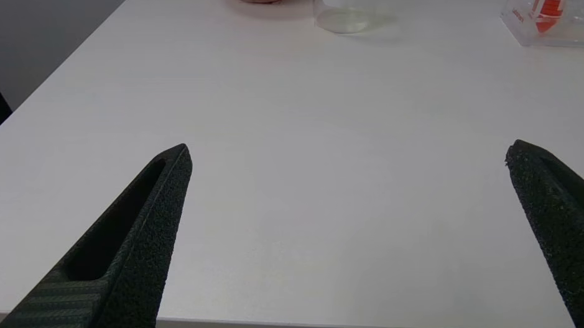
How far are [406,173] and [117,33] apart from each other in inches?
14.17

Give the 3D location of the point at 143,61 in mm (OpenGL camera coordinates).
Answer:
(-148, 103, -415)

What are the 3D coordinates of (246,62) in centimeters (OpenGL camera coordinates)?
(-4.5, 10.3, -41.2)

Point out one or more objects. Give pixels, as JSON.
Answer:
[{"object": "empty beaker", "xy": [344, 5]}]

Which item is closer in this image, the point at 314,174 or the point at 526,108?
the point at 314,174

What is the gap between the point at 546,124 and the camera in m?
0.334

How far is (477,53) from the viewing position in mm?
425

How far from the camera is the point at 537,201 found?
98 mm

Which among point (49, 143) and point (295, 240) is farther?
point (49, 143)

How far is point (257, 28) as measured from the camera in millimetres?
464

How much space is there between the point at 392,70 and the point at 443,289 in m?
0.242

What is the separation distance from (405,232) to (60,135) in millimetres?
280

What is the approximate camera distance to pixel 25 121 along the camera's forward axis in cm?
34.8

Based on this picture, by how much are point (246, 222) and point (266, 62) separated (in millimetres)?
204

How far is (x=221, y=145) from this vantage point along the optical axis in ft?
1.062

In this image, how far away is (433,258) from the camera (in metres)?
0.240

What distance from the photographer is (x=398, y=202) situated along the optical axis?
10.80 inches

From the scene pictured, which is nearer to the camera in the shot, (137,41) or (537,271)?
(537,271)
